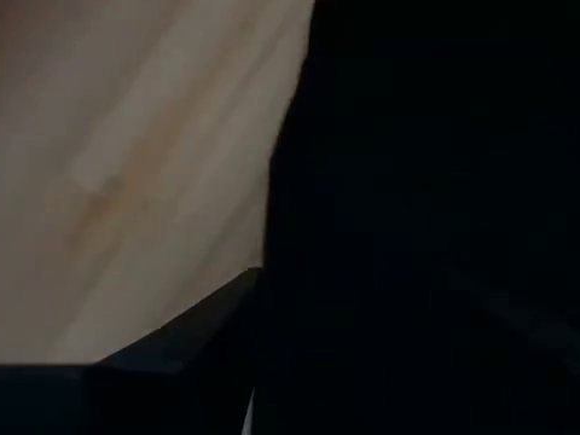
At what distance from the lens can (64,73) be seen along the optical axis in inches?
8.64

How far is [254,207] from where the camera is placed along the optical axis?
0.20m

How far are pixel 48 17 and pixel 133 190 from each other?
0.371 ft

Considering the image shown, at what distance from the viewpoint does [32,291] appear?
19.8cm

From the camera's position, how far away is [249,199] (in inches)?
7.94

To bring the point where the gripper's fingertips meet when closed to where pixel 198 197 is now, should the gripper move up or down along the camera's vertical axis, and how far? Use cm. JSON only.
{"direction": "up", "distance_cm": 3.0}

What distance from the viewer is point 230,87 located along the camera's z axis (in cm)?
21.4

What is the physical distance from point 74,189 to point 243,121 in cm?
9.3

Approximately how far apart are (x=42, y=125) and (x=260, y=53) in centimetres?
12.1

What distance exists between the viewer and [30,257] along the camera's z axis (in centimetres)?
20.1

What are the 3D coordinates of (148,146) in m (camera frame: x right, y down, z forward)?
(-0.073, -0.037, 0.209)

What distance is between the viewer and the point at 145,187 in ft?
0.67

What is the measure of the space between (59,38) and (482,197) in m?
0.24

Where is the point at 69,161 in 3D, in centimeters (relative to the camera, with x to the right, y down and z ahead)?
(-11.3, -2.9, 21.0)

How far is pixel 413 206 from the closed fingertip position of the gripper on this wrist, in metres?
0.10

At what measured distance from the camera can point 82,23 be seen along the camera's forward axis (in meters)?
0.23

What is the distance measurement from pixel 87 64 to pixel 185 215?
0.10 metres

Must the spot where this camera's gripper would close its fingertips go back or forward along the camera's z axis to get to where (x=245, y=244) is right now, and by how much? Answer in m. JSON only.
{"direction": "forward", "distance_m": 0.089}

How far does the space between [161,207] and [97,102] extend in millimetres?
69

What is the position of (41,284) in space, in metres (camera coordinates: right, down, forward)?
(-0.121, 0.033, 0.198)

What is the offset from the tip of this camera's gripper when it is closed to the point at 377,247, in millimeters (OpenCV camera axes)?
(26, -5, 85)

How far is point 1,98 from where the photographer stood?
218 mm
